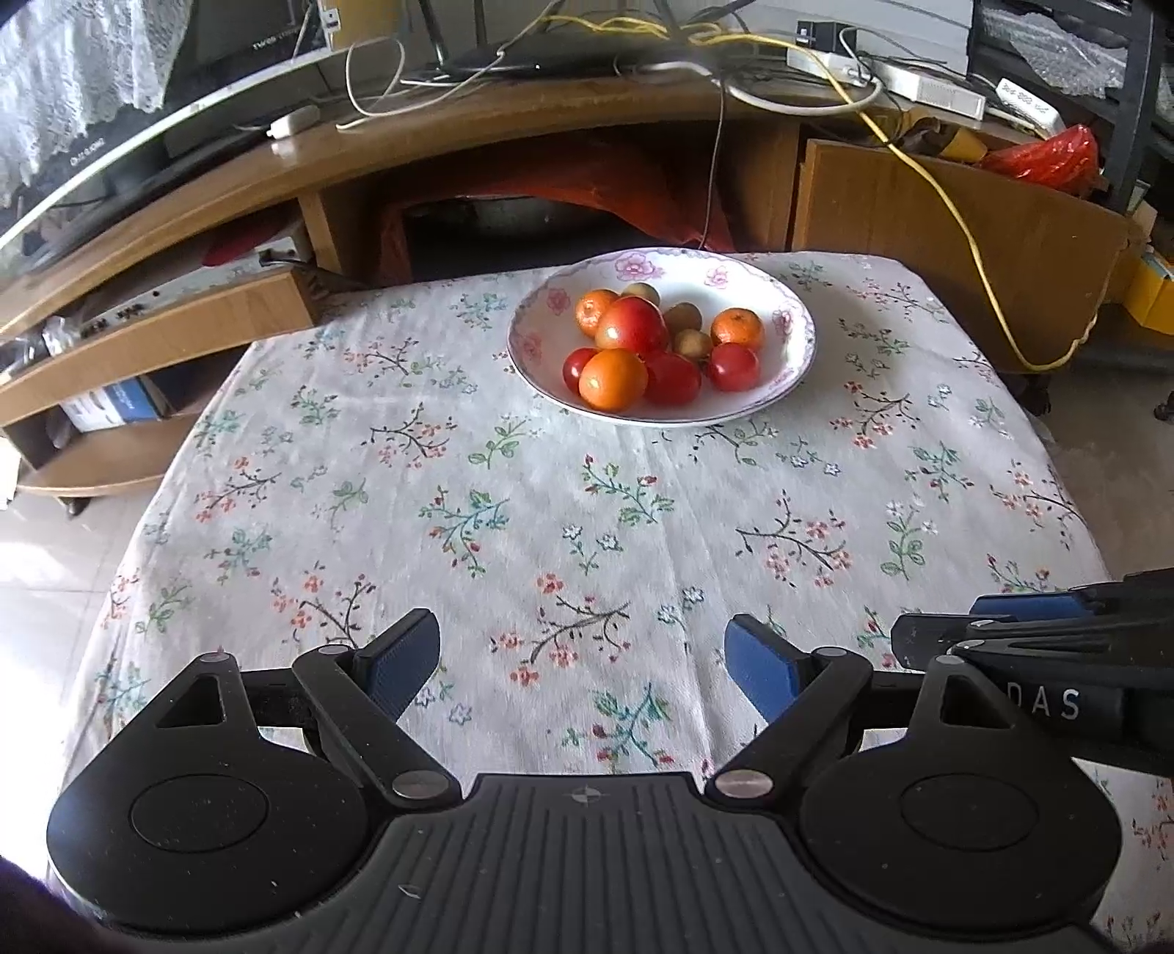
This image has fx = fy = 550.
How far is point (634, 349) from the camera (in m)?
0.289
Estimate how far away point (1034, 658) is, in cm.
8.9
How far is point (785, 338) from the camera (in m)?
0.309
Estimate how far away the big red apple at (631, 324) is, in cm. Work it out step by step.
Physical span ≈ 3.9 cm
Edges: (599, 319), (667, 331)
Span in the image = √((667 − 599)² + (331 − 319)²) = 69 px
Distance = focal length × physical span ÷ span in the image = 550 × 3.9 ÷ 69 = 31.1 cm
